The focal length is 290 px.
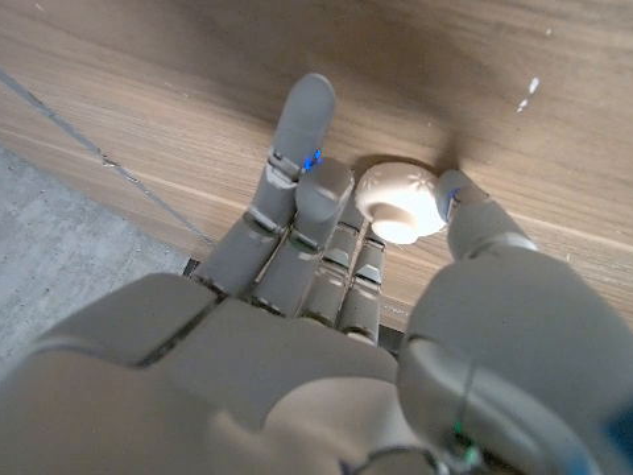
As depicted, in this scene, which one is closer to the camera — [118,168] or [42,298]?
[118,168]

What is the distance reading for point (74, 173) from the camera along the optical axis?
1.071 ft

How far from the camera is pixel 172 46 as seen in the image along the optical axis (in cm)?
11.9

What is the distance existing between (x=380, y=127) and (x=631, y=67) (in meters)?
0.068

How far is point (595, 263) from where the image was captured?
0.425 ft

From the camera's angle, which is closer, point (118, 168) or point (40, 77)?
point (40, 77)

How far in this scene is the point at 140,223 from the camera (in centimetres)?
42.3

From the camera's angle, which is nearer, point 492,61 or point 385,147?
point 492,61

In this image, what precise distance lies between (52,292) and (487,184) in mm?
666

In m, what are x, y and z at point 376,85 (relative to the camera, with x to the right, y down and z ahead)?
(0.020, -0.046, 0.098)

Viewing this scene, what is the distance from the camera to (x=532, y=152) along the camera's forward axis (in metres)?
0.095

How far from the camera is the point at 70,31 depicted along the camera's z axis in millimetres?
135

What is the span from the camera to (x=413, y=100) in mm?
97

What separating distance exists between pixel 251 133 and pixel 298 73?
0.049 meters

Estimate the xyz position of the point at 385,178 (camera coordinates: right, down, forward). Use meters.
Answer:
(0.029, -0.022, 0.120)

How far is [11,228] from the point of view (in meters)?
0.454
